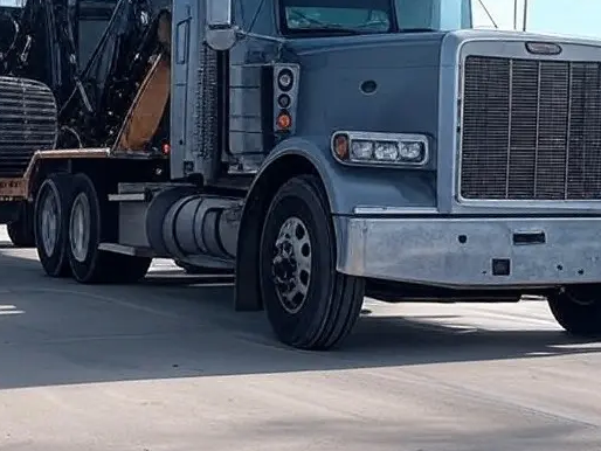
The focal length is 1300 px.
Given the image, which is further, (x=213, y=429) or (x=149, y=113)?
(x=149, y=113)

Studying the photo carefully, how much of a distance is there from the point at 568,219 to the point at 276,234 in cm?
210

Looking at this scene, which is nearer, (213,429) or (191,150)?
(213,429)

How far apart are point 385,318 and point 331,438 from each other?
5.30 metres

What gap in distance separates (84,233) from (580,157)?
686 centimetres

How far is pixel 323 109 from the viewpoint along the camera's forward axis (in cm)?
975

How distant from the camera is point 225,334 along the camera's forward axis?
10.1m

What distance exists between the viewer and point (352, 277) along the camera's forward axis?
8758 mm

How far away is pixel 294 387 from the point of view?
7.65 meters

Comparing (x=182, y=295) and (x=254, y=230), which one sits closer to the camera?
(x=254, y=230)

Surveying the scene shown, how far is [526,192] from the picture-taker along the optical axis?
8871mm

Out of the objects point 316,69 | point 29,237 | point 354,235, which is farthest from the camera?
point 29,237

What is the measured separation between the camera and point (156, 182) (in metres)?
13.2

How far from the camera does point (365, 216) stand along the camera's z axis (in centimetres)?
833

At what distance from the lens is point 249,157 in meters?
10.7

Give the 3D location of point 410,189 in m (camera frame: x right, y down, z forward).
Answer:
(0.73, -0.24, 8.64)

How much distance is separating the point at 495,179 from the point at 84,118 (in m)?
8.38

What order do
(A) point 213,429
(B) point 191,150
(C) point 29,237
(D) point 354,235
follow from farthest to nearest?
(C) point 29,237 → (B) point 191,150 → (D) point 354,235 → (A) point 213,429

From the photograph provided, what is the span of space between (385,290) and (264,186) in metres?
1.32

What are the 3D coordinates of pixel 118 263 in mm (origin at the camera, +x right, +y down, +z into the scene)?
(-1976, 412, 14161)

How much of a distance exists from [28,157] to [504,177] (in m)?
8.95

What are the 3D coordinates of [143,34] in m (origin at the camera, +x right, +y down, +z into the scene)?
(-1.79, -2.18, 14.78)

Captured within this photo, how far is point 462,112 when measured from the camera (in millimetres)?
8635
